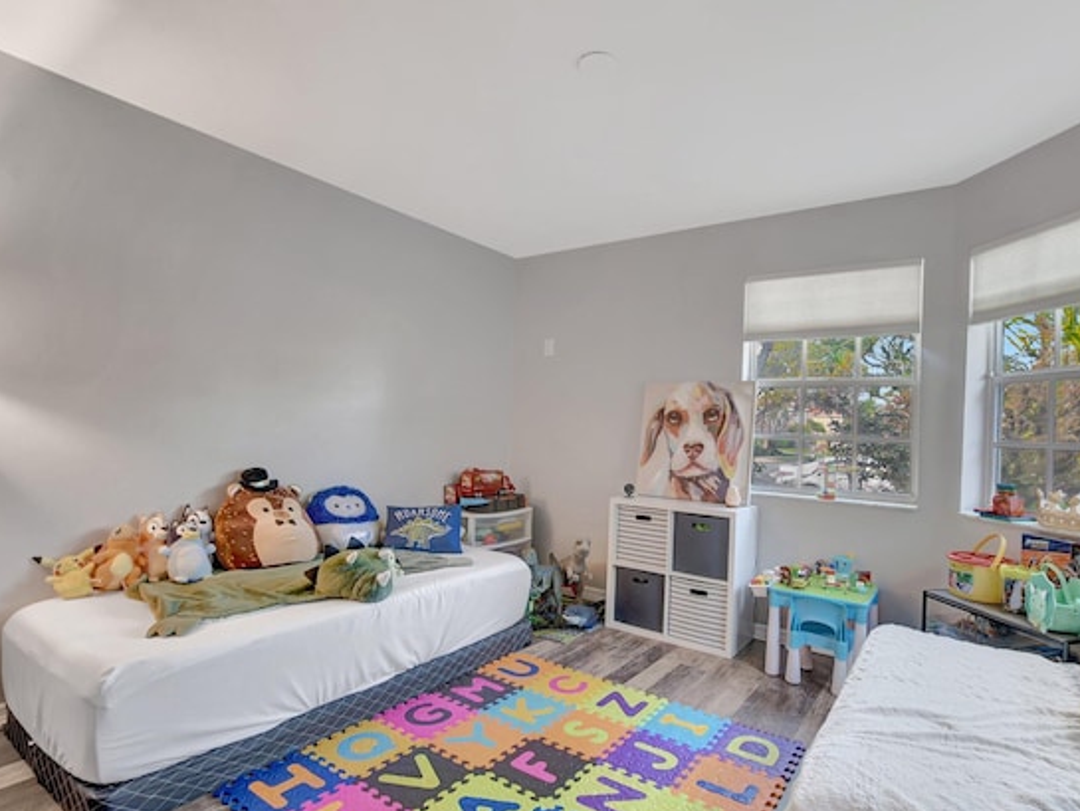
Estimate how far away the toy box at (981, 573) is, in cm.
249.5
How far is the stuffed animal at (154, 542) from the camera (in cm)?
236.7
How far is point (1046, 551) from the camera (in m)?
2.426
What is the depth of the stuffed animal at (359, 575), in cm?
243.2
